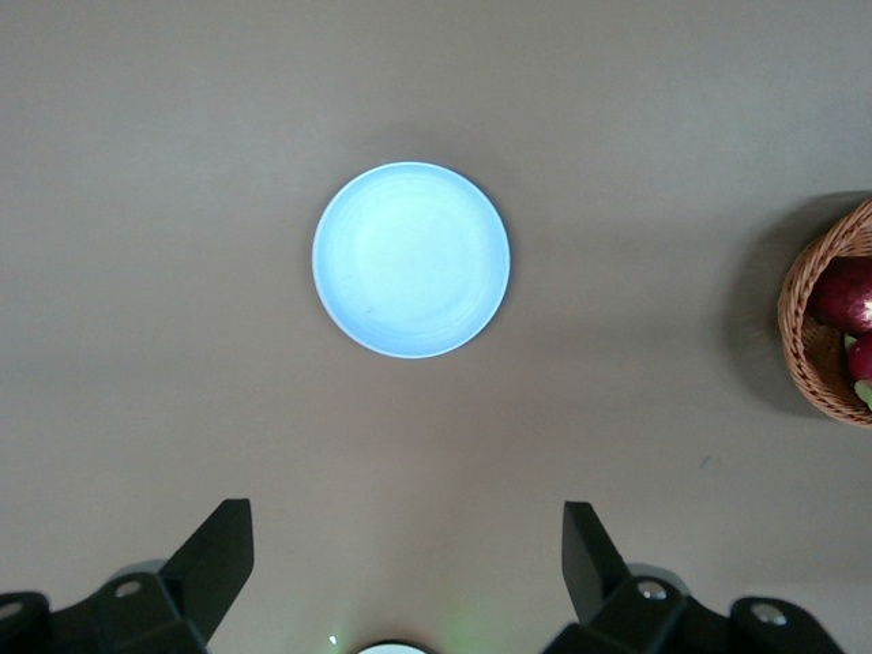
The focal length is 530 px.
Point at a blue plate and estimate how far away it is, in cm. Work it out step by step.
Pixel: (410, 251)
Edge pixels: (312, 260), (508, 260)
Size in pixels = 508 - 312 = 196 px
Actual size ~ 19.9 cm
Depth = focal length * actual size / size in pixels = 530 * 19.9 / 196 = 53.8 cm
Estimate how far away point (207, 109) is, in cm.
52.1
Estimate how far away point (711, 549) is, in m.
0.647
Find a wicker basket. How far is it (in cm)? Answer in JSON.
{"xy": [812, 346], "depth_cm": 56.2}
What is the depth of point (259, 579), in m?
0.666
